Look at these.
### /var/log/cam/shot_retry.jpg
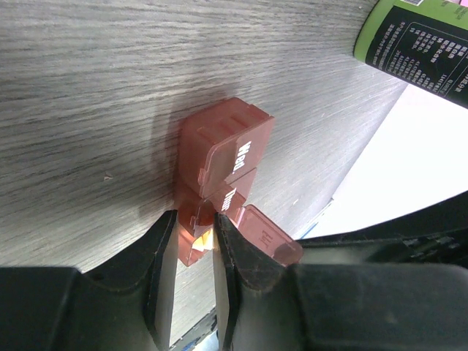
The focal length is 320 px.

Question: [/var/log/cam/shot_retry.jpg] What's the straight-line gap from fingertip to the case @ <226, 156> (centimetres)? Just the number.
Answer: 4.1

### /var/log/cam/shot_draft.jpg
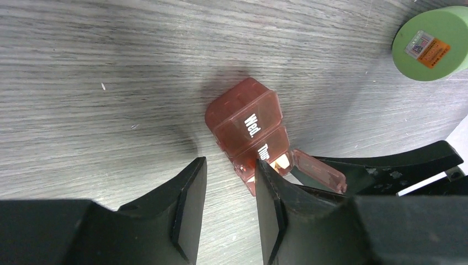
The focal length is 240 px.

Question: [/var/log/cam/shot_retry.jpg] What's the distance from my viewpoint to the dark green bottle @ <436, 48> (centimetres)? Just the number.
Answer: 18.7

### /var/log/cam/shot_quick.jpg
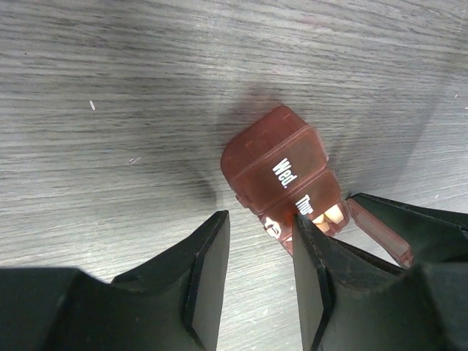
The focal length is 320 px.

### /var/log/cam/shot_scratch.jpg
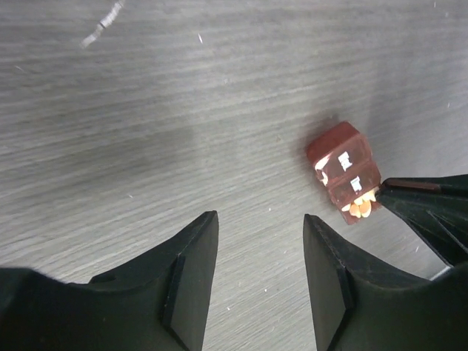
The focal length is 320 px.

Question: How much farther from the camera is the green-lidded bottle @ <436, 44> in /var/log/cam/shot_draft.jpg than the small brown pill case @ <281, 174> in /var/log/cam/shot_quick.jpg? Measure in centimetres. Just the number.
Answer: 4.1

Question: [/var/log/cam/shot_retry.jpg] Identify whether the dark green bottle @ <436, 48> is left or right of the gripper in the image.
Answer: right

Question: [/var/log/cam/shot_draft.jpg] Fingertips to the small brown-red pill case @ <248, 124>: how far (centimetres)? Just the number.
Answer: 3.4

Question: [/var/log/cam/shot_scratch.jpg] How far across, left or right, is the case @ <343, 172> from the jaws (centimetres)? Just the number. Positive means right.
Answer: 5.8

